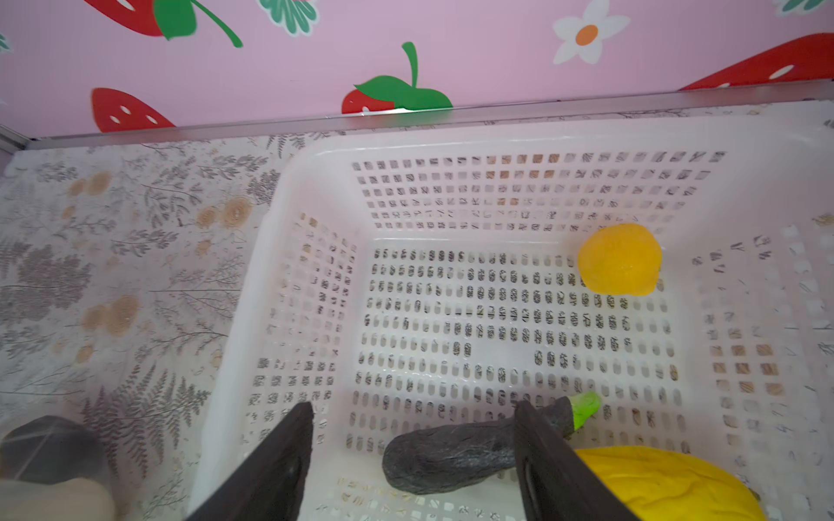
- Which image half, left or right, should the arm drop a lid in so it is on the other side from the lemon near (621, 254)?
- Left
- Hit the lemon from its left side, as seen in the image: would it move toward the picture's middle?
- No
